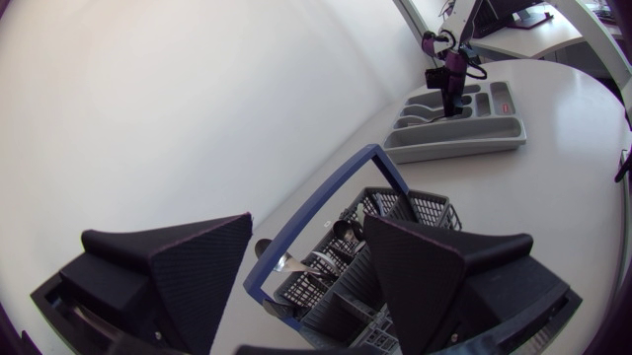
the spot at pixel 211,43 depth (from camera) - 25 in
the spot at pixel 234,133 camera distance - 27 in
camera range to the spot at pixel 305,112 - 31 in
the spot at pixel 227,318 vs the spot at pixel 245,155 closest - the spot at pixel 227,318
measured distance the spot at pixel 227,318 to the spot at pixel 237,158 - 19 in
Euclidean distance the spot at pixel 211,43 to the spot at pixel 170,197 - 21 in
